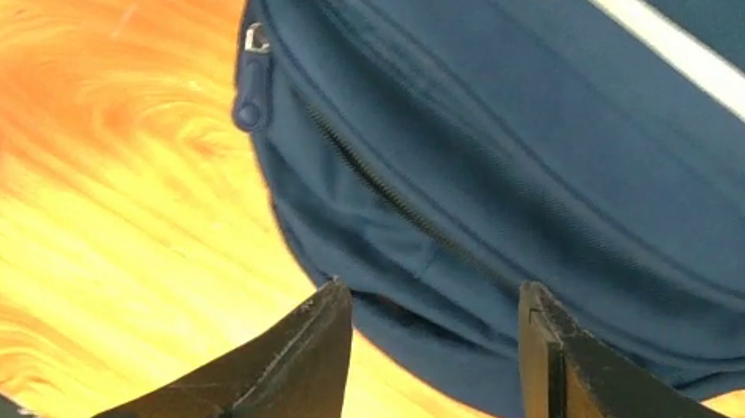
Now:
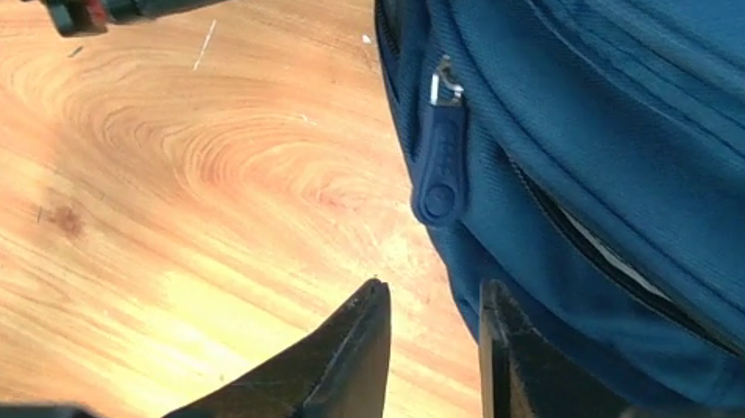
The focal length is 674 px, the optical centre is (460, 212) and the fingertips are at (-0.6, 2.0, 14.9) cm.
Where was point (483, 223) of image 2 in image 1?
[281, 138]
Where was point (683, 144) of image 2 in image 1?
[400, 92]
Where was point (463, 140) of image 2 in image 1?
[268, 78]
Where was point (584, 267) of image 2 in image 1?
[348, 175]
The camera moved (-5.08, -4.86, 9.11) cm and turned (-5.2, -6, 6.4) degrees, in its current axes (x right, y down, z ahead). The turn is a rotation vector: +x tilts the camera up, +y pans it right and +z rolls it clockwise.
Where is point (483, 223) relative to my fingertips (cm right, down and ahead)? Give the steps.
Same point in image 1: (281, 138)
Lens distortion: small
With the camera's turn undone = (281, 138) rotated by (5.2, 6, -6.4) degrees = (343, 94)
Parallax in x = 343 - 483 = -140 px
Pixels from centre = 343 - 460 = -117 px
Depth = (focal length × move right - pixels from centre × move ahead) / parallax = (674 × (-5.08) - (-117) × 9.11) / (-140) = (-3423.92 - (-1065.87)) / (-140) = -2358.05 / (-140) = 16.8 cm
Right of the camera = (x - centre x) × depth / focal length = (483 - 460) × 16.8 / 674 = 0.6 cm
Down from the camera = (y - centre y) × depth / focal length = (223 - 212) × 16.8 / 674 = 0.3 cm
From the fingertips = (right, down, depth) - fingertips = (0.6, 0.3, 16.8) - (-0.6, 2.0, 14.9) = (1.2, -1.7, 1.9) cm
Would closing now pinch that exact spot? no
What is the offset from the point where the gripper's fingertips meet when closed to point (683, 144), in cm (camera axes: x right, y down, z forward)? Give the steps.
Same point in image 1: (400, 92)
Lens distortion: small
With the camera's turn undone = (400, 92) rotated by (5.2, 6, -6.4) degrees = (454, 32)
Parallax in x = 454 - 683 = -229 px
Pixels from centre = 454 - 460 = -6 px
Depth = (focal length × move right - pixels from centre × move ahead) / parallax = (674 × (-5.08) - (-6) × 9.11) / (-229) = (-3423.92 - (-54.66)) / (-229) = -3369.26 / (-229) = 14.7 cm
Right of the camera = (x - centre x) × depth / focal length = (683 - 460) × 14.7 / 674 = 4.9 cm
Down from the camera = (y - centre y) × depth / focal length = (144 - 212) × 14.7 / 674 = -1.5 cm
From the fingertips = (right, down, depth) - fingertips = (4.9, -1.5, 14.7) - (-0.6, 2.0, 14.9) = (5.5, -3.5, -0.2) cm
Would closing now pinch that exact spot? no
